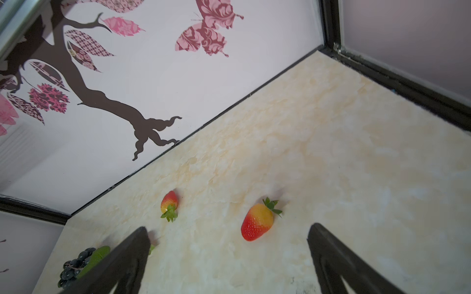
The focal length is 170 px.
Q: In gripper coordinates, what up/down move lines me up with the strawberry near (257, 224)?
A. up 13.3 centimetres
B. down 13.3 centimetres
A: B. down 13.3 centimetres
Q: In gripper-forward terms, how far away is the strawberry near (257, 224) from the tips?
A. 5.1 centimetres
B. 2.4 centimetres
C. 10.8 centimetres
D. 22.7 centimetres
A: C. 10.8 centimetres
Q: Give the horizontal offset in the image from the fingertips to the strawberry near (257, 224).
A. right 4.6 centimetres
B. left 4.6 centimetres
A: A. right 4.6 centimetres
